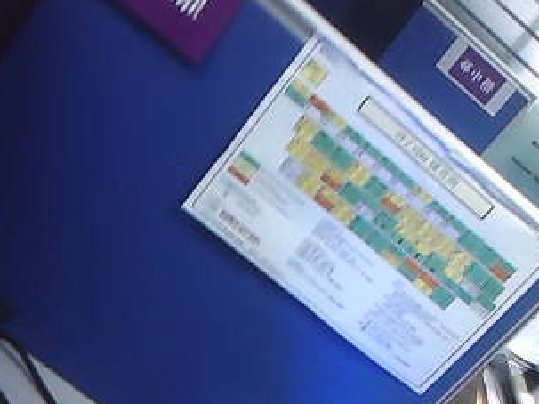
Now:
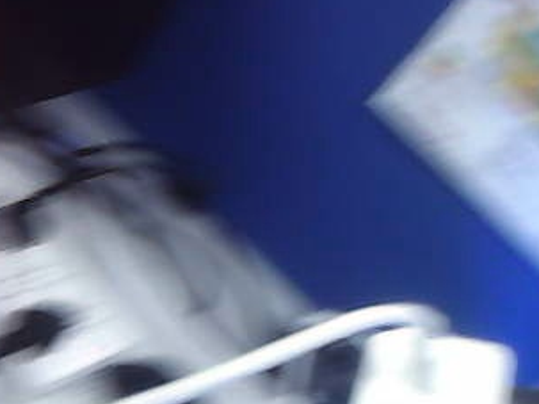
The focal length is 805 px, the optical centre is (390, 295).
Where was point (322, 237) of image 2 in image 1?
[134, 348]
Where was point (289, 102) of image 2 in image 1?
[84, 217]
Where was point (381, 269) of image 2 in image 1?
[199, 374]
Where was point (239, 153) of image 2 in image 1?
[35, 272]
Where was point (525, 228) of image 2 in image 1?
[336, 320]
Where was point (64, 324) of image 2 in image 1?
out of view
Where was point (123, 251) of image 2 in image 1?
out of view
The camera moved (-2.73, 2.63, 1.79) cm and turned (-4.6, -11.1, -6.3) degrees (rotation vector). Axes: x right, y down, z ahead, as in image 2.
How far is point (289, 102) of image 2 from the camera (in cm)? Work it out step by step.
In image 1: (84, 217)
Lens distortion: small
Corrected for the turn = (84, 217) rotated by (4.6, 11.1, 6.3) degrees = (263, 133)
Parallax in y = 133 − 102 = 31 px
Pixels from centre = 133 − 295 = -162 px
Depth = (focal length × move down − pixels from centre × move ahead) / parallax = (805 × 2.63 − (-162) × 1.79) / 31 = (2117.15 − (-289.98)) / 31 = 2407.13 / 31 = 77.6 cm
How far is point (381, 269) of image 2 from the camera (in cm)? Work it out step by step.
In image 1: (199, 374)
Lens distortion: small
Corrected for the turn = (199, 374) rotated by (4.6, 11.1, 6.3) degrees = (355, 295)
Parallax in x = 355 − 381 = -26 px
Pixels from centre = 355 − 390 = -35 px
Depth = (focal length × move right − pixels from centre × move ahead) / parallax = (805 × (-2.73) − (-35) × 1.79) / (-26) = (-2197.65 − (-62.65)) / (-26) = -2135 / (-26) = 82.1 cm
